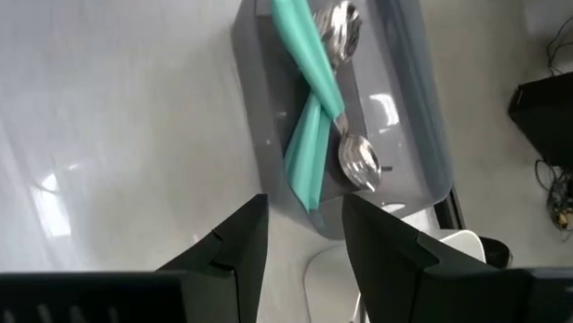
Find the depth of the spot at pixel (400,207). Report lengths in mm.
316 millimetres.
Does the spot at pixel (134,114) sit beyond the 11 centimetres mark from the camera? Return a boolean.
True
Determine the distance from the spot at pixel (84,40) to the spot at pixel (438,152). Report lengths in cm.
32.6 centimetres.
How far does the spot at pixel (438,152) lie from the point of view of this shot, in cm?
31.6 centimetres.
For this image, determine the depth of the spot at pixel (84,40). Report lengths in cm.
20.9 centimetres.
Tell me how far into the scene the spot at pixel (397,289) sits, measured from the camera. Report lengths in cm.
7.1 centimetres.
